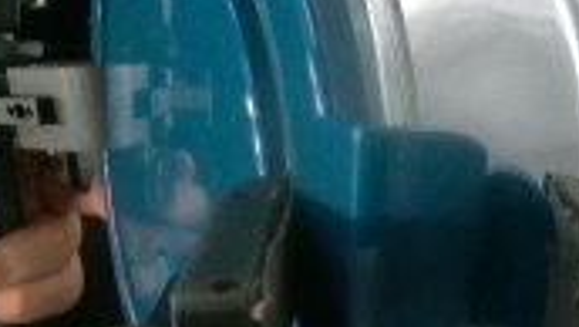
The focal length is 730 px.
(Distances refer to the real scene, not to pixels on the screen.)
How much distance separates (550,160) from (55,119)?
5.23 inches

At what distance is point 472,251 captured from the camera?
0.09 m

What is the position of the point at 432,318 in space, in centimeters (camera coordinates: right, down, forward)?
(1.8, 1.9, 8.9)

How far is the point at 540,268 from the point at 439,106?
0.374 feet

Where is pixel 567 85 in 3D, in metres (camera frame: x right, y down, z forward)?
(0.064, -0.018, 0.166)

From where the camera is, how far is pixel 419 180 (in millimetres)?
87

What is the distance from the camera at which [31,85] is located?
0.21 metres

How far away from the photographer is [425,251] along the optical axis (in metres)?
0.09

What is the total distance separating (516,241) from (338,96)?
3.1 cm

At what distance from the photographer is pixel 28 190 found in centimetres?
28.9

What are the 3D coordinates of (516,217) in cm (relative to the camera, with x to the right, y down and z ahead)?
(3.1, 0.7, 9.8)

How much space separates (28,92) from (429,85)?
0.370ft

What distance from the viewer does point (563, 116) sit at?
0.543ft

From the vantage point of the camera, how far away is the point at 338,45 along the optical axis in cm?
9.7

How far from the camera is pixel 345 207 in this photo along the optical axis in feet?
0.29

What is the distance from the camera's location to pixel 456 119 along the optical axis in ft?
0.65

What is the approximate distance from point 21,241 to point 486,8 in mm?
193
